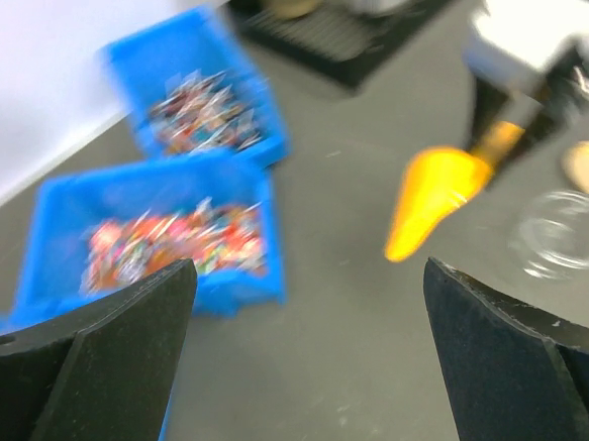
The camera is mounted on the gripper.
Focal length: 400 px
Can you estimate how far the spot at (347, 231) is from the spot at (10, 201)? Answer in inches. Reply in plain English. Going straight from the spot at (10, 201) to the spot at (347, 231) covers 19 in.
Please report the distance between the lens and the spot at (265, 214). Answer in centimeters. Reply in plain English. The spot at (265, 214) sits 44 cm from the camera.
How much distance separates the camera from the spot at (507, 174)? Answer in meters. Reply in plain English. The distance between the lens and the spot at (507, 174) is 0.49 m.
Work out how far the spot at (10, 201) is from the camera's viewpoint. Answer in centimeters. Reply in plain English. From the viewpoint of this photo, the spot at (10, 201) is 57 cm away.
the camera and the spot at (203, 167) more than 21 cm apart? Yes.
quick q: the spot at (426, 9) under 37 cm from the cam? No.
